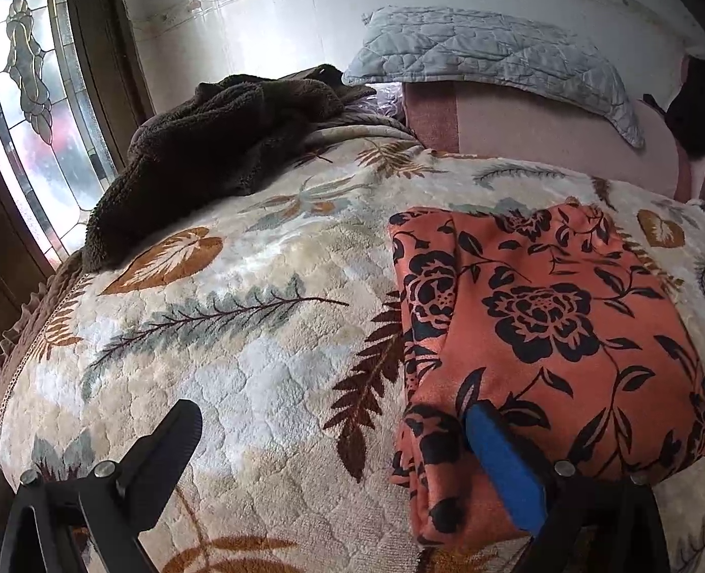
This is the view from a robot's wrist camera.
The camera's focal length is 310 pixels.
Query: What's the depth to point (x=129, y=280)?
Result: About 0.299 m.
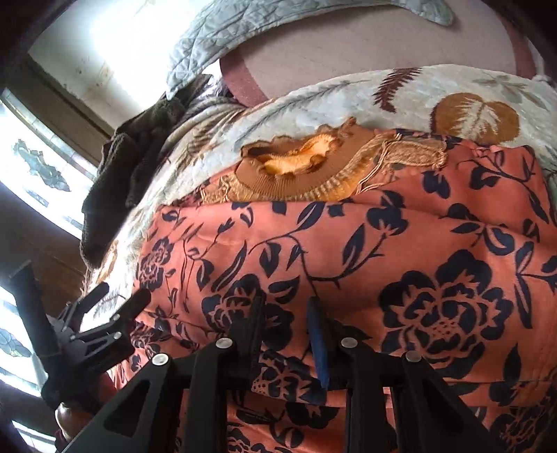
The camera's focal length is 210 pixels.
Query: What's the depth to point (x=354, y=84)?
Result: About 0.258 m.
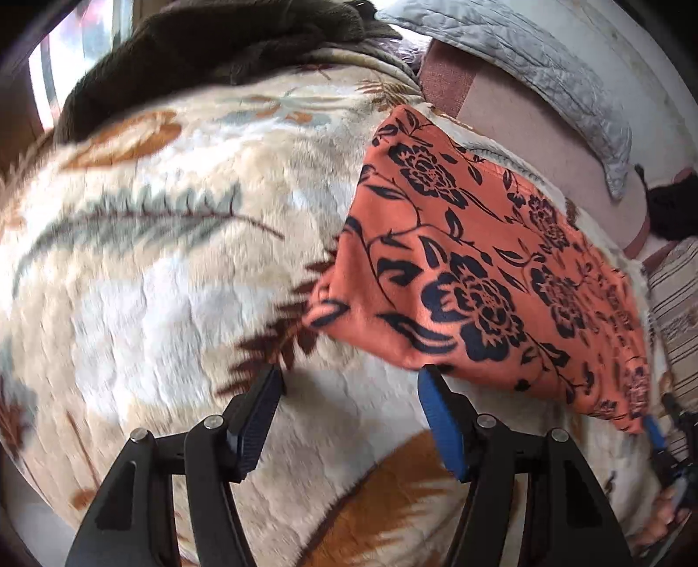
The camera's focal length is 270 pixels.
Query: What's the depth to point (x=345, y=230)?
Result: About 0.154 m.
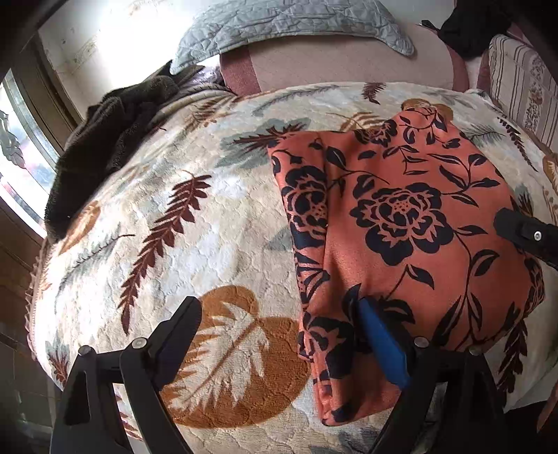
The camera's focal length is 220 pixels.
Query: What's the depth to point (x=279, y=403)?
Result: About 0.118 m.
